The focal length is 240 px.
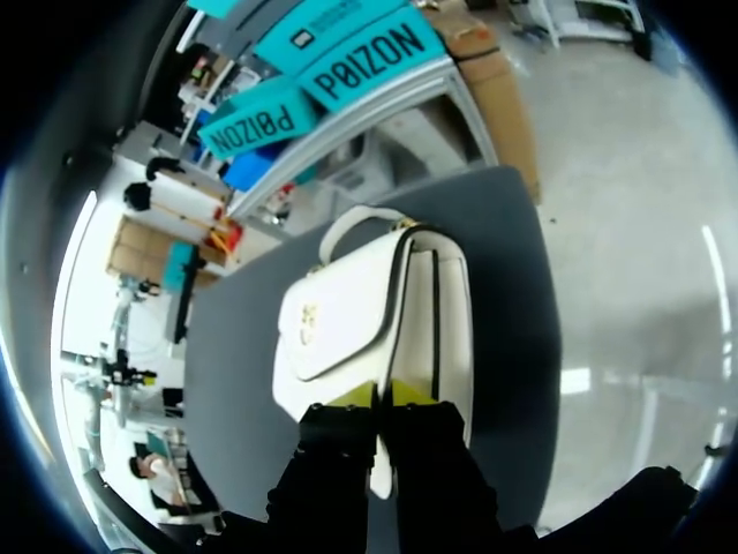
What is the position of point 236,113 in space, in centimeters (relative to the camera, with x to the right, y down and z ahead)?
(-38.6, -46.7, 45.2)

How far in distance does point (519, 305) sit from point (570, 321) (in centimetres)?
72.3

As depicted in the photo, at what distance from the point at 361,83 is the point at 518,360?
0.65 m

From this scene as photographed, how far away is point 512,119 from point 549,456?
73.7cm

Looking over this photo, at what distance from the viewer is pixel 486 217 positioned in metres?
0.20

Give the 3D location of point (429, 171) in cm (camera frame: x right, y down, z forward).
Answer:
(24.1, -56.2, 108.4)

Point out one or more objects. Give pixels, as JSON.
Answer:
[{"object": "bag", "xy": [369, 313]}]

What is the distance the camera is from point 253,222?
3.147 ft

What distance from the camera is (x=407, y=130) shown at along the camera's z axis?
85.7 cm

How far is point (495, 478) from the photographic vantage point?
0.426 feet

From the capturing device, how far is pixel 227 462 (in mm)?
372

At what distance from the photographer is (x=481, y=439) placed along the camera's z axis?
0.15 m

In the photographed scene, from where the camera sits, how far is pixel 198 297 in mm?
813

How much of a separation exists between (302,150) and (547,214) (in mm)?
907

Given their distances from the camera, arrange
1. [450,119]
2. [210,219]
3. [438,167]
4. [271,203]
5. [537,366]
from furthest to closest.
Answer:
[210,219] > [271,203] > [438,167] > [450,119] > [537,366]

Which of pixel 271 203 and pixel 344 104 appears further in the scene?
pixel 271 203

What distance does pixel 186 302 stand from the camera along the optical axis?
1.26 metres

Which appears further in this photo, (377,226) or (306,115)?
(306,115)
